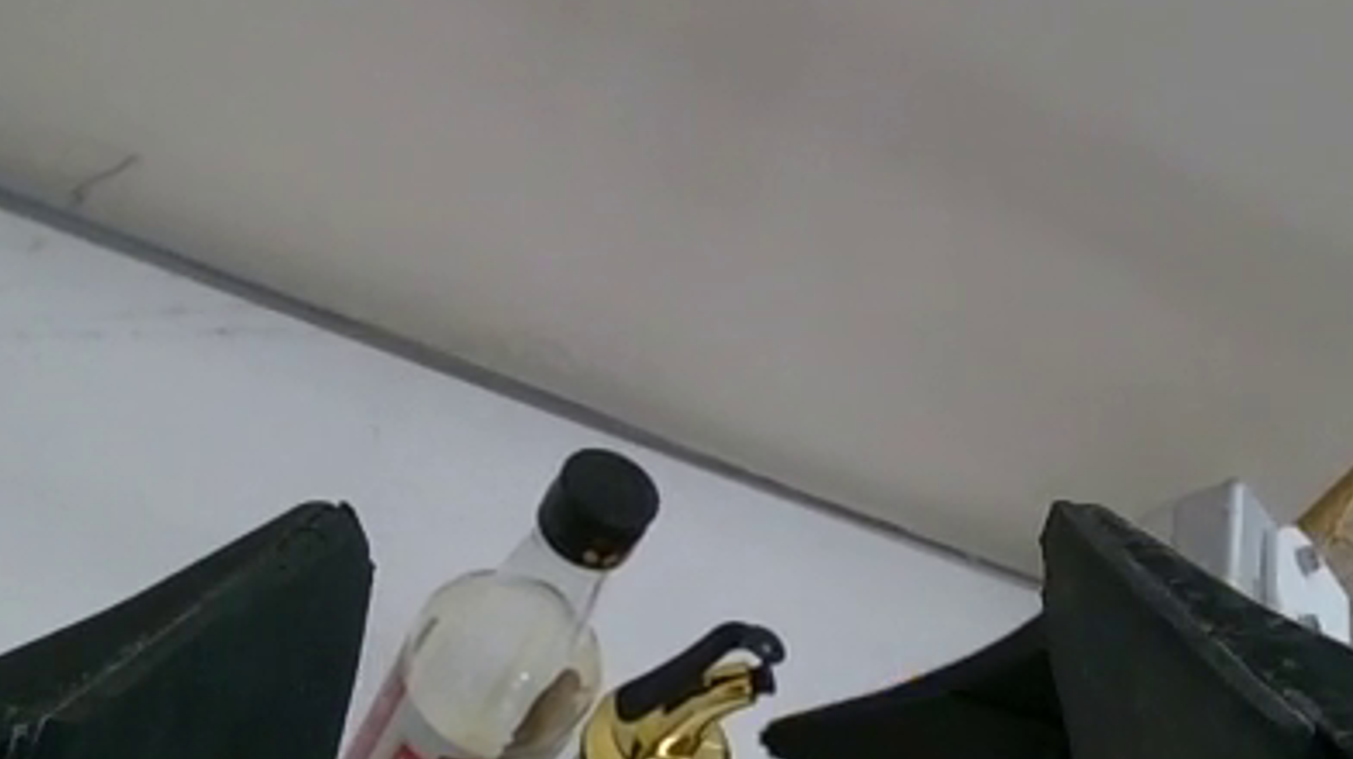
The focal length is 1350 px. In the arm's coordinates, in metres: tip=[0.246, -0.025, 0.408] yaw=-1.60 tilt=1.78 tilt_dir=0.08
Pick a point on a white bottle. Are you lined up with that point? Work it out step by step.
White bottle: at (488, 691)
Spot straight below the gripper: below the picture
Offset right in the picture: about 0.033 m
Offset up in the picture: about 0.166 m
Picture right, in the arm's axes = (cos(yaw), sin(yaw)) = (cos(-1.60), sin(-1.60)) = (-0.029, -1.000)
Picture up, in the arm's axes = (-sin(yaw), cos(yaw)) = (1.000, -0.029)
Move = offset right * picture right + offset up * picture up = 0.033 * (-0.029, -1.000) + 0.166 * (1.000, -0.029) = (0.165, -0.038) m
Goal = tip + move = (0.246, -0.025) + (0.165, -0.038) = (0.411, -0.063) m
Length of the move = sqrt(0.165^2 + (-0.038)^2) = 0.169 m
Lined up (within 0.02 m)? 0.169 >= 0.02, so no
